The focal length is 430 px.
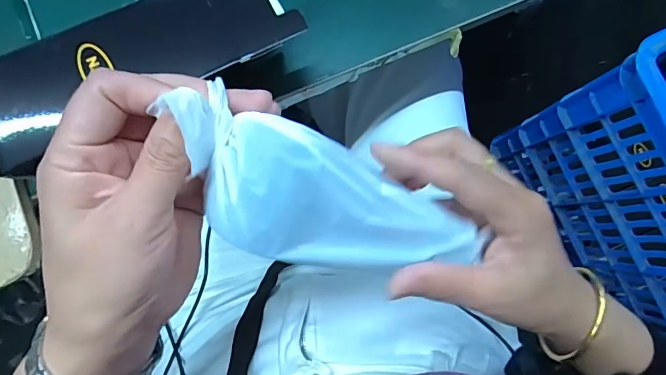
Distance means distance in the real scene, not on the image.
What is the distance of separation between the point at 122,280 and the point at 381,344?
229 millimetres

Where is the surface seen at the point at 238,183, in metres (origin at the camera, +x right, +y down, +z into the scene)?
(-0.044, -0.002, 0.204)

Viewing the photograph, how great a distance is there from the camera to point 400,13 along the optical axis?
36.1 cm

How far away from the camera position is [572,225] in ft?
2.017

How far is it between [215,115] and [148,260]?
0.239 ft

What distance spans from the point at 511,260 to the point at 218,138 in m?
0.167

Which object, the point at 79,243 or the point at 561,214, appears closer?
the point at 79,243

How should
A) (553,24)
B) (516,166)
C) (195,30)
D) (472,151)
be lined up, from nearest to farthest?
1. (472,151)
2. (195,30)
3. (516,166)
4. (553,24)

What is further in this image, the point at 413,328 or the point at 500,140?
the point at 500,140

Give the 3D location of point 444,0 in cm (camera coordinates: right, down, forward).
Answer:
(9.4, -15.7, 35.5)

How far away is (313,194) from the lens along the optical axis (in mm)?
208

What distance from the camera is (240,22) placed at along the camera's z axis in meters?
0.290

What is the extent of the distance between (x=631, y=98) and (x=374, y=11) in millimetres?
256

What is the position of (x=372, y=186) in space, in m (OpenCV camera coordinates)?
(0.021, 0.000, 0.221)

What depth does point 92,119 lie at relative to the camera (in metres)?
0.201

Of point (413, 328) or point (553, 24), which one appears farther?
point (553, 24)

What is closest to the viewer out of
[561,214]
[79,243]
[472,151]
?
[79,243]

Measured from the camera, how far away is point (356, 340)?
358 mm

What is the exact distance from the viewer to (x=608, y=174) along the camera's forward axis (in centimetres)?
48.3

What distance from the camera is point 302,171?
202 millimetres

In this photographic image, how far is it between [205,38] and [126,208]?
0.146m

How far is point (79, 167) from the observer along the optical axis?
0.200 meters

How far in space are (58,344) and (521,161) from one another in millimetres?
649
